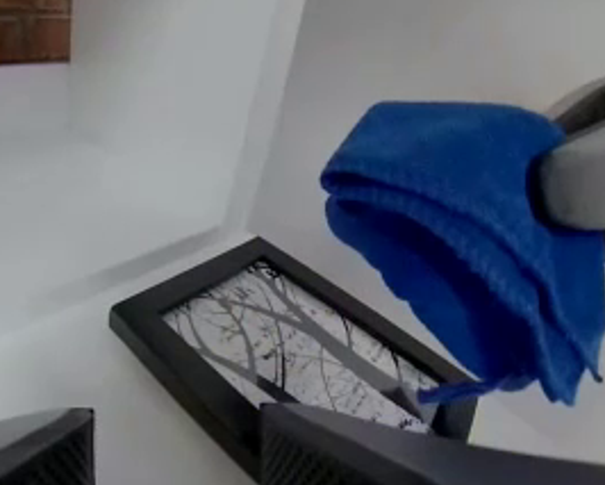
<question>pixel [242, 390] further from lens than the blue cloth located at [471, 244]
Write 1 for yes and 0 for no.</question>
<answer>1</answer>
<question>Report the depth value at pixel [230, 215]. Reply in plain English.</question>
<answer>Judging by eye, pixel [230, 215] is 225mm from the camera.</answer>
<question>Depth reading at pixel [164, 226]? Reply in plain English.</question>
<answer>From the viewpoint of this photo, pixel [164, 226] is 203mm away.</answer>
<question>From where this photo was taken, how far away is pixel [28, 329]? Reply in plain English.</question>
<answer>The distance between the camera and pixel [28, 329] comes out to 115mm.</answer>
